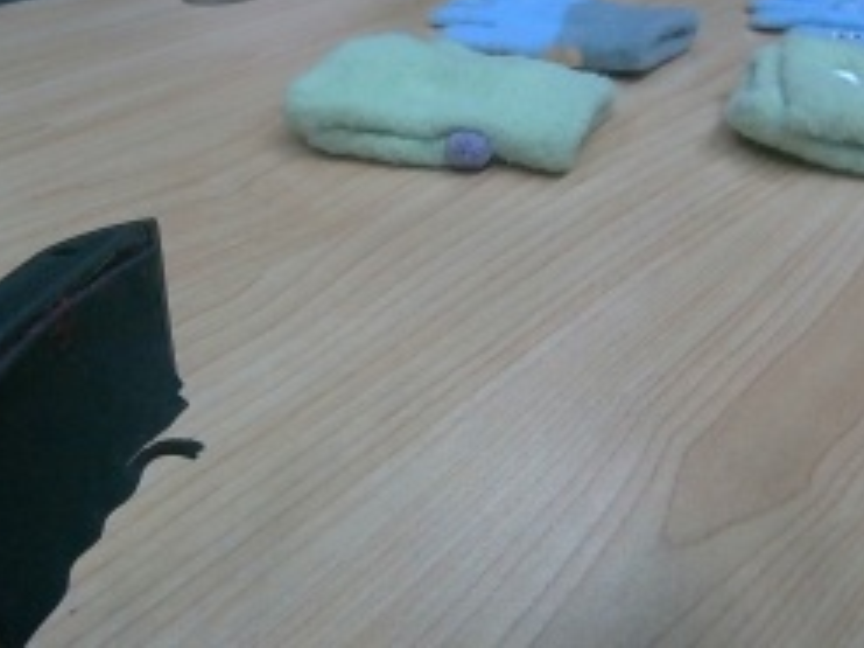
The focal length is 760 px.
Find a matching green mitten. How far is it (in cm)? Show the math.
Position in the image: (407, 99)
Opposite edges: (292, 87), (598, 121)
Apparent size = √((598 − 292)² + (121 − 87)²) = 308 px
Actual size ≈ 10.9 cm
Distance = focal length × actual size / apparent size = 760 × 10.9 / 308 = 26.9 cm
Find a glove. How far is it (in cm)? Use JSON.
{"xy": [529, 19], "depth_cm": 36.2}
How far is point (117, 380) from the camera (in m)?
0.077
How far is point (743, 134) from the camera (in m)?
0.264
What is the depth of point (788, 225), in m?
0.231
